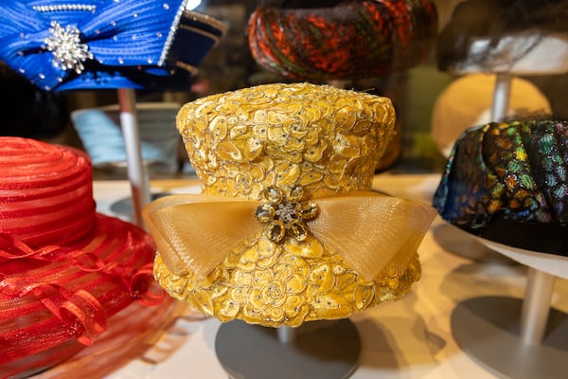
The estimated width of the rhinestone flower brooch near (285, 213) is 50mm.
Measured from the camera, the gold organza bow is 539mm away.
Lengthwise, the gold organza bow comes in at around 246mm.
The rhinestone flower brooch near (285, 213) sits 535mm from the camera.
